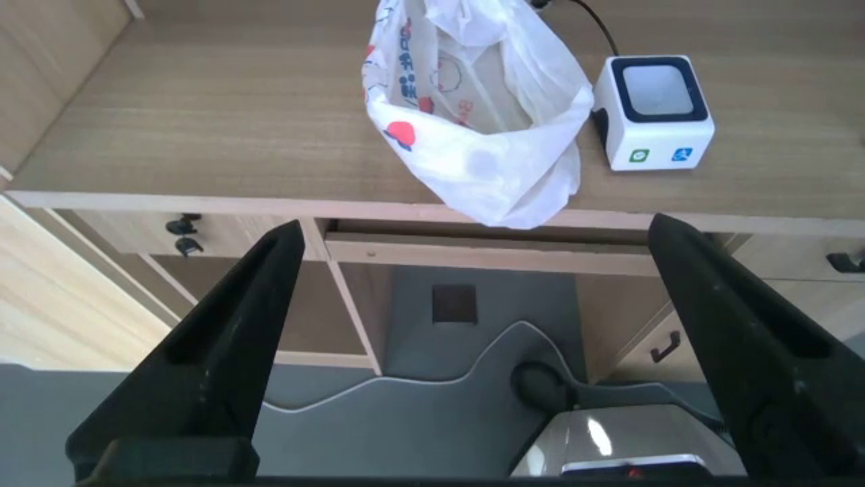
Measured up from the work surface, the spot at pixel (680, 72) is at 6.5cm.
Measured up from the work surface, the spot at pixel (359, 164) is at 0.0cm.
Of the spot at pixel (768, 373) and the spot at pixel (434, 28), the spot at pixel (768, 373) is higher.
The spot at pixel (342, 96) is 0.0cm above the work surface.
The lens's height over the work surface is 35.7cm.
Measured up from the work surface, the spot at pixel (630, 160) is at 2.0cm.
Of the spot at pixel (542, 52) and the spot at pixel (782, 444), the spot at pixel (782, 444) is higher.
